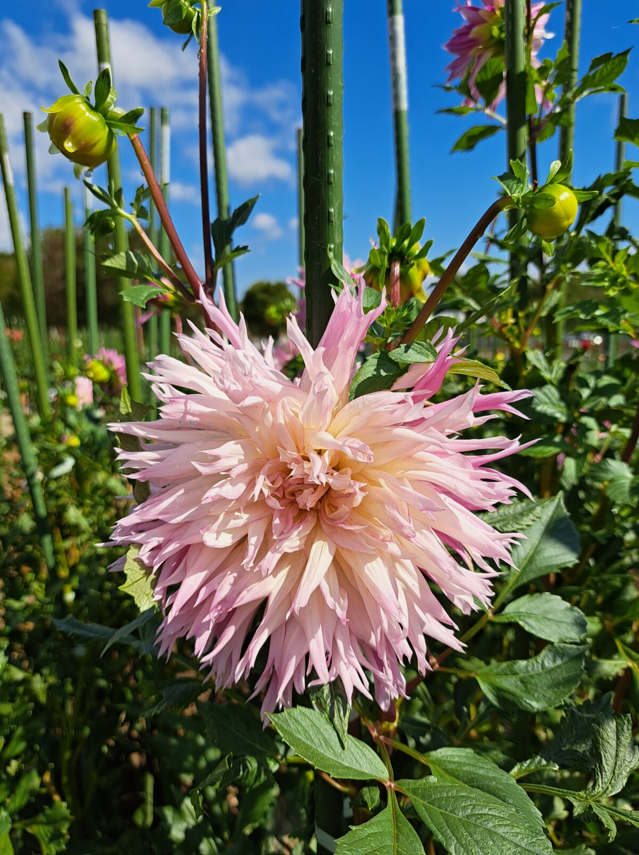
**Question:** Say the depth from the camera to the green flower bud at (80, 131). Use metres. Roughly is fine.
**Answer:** approx. 0.32 metres

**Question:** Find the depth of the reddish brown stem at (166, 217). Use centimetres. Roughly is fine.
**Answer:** approx. 37 centimetres

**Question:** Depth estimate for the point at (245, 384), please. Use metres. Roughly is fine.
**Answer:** approx. 0.31 metres

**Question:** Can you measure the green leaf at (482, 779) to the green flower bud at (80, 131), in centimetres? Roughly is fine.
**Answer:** approx. 38 centimetres

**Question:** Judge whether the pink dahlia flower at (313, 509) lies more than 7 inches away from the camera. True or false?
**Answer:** true

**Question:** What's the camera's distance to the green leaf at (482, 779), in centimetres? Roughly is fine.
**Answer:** approx. 34 centimetres

